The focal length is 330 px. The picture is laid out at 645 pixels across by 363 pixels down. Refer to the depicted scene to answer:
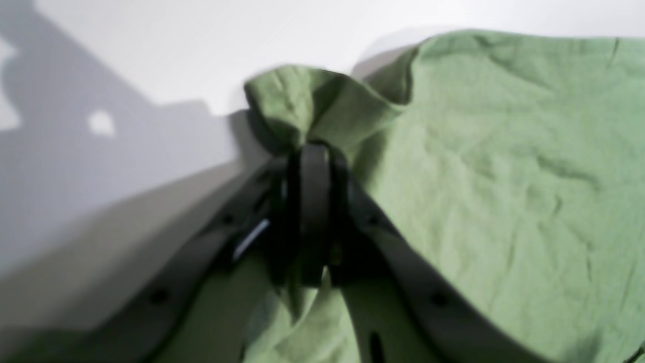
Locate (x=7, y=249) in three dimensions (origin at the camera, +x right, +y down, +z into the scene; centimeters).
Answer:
(-9.7, 2.1, 9.5)

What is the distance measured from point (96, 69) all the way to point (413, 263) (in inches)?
4.21

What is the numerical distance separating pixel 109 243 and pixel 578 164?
29.4 cm

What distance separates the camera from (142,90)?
0.351ft

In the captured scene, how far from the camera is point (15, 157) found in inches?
3.65

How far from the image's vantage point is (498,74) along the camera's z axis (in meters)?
0.196

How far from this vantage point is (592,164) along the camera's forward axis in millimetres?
256

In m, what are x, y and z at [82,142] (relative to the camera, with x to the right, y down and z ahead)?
(-0.075, -0.012, 0.101)

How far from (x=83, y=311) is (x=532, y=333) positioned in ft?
0.912

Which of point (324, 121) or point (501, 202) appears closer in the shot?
point (324, 121)

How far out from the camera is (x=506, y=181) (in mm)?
210

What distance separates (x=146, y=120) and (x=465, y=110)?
0.161 metres

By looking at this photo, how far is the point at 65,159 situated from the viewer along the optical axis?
99 mm

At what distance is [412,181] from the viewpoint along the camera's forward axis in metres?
0.167

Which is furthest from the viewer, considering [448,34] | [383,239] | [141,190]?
[448,34]

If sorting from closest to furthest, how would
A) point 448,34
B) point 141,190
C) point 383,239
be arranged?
point 383,239, point 141,190, point 448,34

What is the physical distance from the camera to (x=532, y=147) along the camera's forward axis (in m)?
0.221

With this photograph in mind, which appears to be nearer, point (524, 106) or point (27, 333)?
point (27, 333)

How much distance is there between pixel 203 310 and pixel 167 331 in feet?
0.035

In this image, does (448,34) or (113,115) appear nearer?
(113,115)

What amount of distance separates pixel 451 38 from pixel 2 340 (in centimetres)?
22.2

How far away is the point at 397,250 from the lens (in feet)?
0.254

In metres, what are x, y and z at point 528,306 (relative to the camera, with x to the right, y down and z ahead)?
(0.144, 0.088, 0.235)
